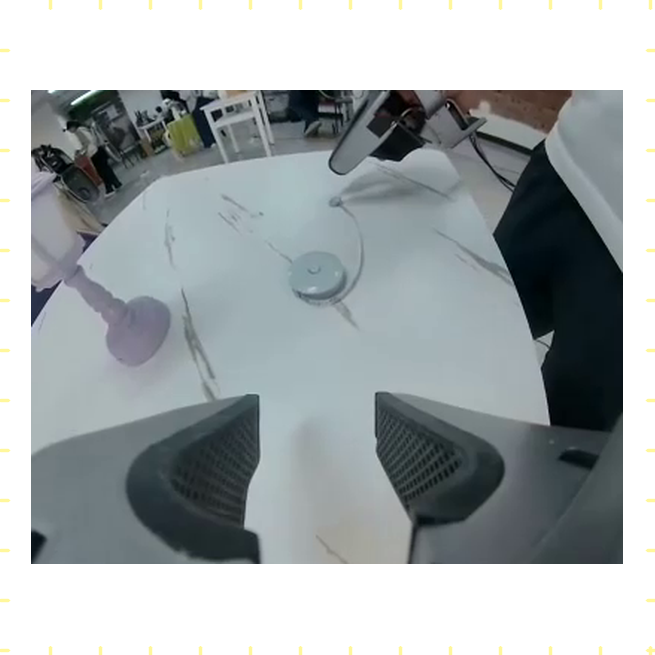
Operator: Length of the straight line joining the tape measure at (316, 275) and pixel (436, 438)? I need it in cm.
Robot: 16.9
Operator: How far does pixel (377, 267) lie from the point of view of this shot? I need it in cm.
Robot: 20.7
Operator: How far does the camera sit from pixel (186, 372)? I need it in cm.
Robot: 17.6
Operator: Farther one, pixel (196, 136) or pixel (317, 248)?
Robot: pixel (196, 136)
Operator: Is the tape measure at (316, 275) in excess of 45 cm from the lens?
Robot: no
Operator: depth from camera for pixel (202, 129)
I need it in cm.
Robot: 248.6
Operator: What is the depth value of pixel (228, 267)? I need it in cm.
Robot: 22.9
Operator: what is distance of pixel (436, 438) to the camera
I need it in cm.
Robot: 6.8
